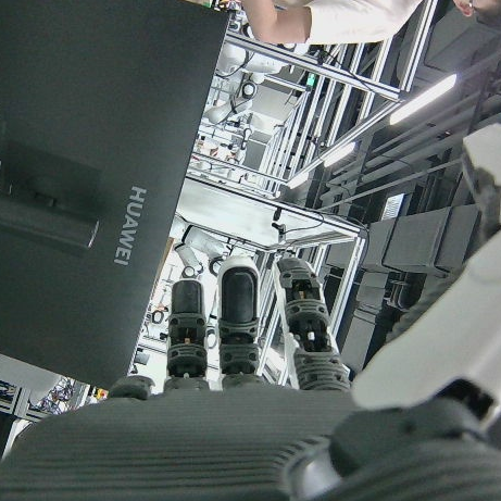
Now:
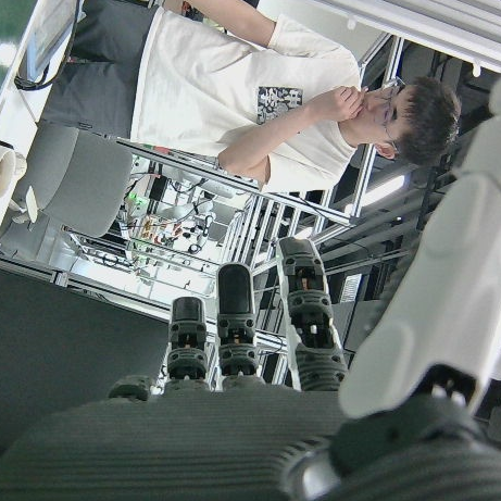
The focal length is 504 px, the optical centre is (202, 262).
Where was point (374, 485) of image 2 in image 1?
on the gripper
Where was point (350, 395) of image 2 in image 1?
on the gripper
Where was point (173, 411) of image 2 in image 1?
on the gripper
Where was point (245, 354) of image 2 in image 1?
moved
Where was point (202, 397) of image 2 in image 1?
on the gripper
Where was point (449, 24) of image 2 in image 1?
out of view
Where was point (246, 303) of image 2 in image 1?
moved
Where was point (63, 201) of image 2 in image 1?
hidden
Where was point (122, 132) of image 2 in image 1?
out of view
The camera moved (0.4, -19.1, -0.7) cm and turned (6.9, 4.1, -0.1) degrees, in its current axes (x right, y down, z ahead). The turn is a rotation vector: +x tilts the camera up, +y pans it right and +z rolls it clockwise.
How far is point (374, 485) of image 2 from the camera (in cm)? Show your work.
Same point in image 1: it moves with the camera, so can't triangulate
Depth by eye: about 6.2 cm
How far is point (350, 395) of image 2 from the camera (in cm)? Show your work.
Same point in image 1: it moves with the camera, so can't triangulate
Depth by eye: about 8.2 cm
